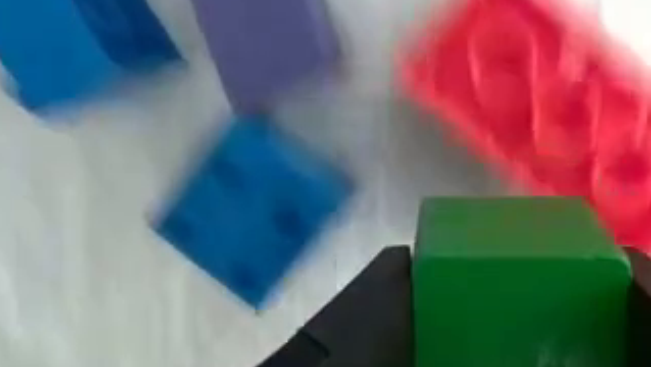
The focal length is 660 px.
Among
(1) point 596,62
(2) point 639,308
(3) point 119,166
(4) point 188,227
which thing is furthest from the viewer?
(3) point 119,166

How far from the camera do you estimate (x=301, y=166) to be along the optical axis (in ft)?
0.487

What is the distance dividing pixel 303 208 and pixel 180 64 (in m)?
0.049

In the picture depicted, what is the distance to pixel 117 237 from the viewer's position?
18.2 centimetres

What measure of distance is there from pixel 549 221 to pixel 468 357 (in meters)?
0.026

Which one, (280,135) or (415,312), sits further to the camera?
(280,135)

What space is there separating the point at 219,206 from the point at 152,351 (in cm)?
5.7

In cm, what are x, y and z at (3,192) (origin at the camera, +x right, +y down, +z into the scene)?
(-8.2, 0.2, 18.7)

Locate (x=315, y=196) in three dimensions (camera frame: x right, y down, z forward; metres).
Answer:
(-0.002, 0.003, 0.146)

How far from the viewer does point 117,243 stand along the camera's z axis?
7.19 inches

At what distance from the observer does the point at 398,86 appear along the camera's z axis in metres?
0.157

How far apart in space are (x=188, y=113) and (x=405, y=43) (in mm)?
57

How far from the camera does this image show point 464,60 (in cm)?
13.1

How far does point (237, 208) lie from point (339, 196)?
0.023 m

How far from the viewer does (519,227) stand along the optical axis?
3.80 inches

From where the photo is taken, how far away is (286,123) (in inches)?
6.53

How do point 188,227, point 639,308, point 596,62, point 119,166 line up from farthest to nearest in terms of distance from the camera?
point 119,166, point 188,227, point 596,62, point 639,308

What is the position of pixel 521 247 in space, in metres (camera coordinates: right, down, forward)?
(0.027, 0.009, 0.087)

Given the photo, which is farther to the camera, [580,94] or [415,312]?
[580,94]

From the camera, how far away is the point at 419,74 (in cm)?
13.4

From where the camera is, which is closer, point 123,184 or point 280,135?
point 280,135

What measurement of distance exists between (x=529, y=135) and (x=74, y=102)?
0.094 metres

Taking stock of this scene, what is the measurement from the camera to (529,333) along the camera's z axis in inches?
3.38
